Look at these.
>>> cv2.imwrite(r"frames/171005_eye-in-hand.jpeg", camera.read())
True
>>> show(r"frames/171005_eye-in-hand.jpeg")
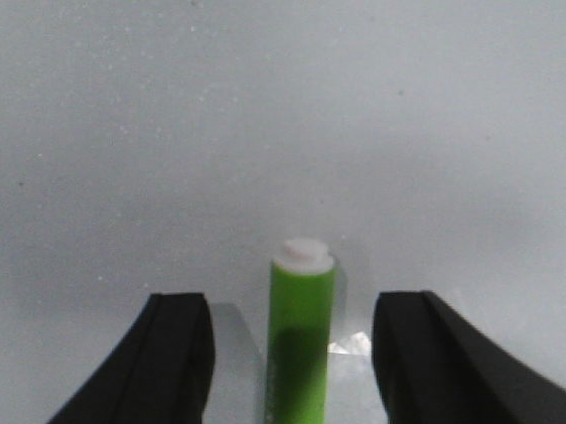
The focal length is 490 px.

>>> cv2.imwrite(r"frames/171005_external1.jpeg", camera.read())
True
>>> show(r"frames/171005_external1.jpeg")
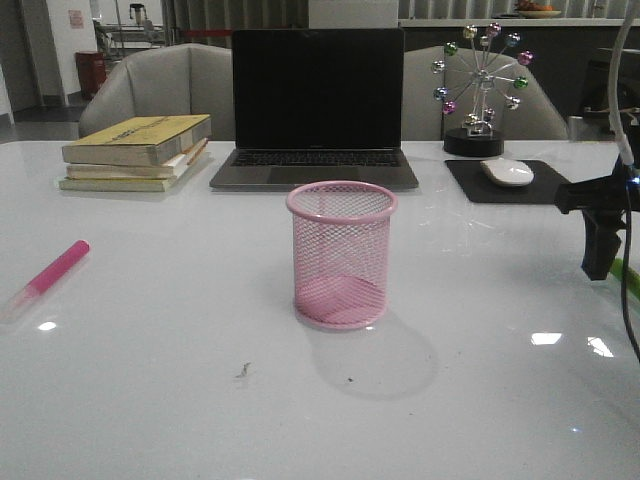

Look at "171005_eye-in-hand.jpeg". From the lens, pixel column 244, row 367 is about 13.8 centimetres away.
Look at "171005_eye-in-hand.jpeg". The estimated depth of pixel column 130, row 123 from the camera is 12.6 centimetres.
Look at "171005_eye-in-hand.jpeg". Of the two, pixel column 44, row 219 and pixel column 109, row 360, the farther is pixel column 44, row 219.
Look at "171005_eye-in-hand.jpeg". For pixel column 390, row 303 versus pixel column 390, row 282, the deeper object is pixel column 390, row 282.
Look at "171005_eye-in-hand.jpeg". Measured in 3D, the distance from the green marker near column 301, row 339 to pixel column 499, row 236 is 5.8 centimetres.
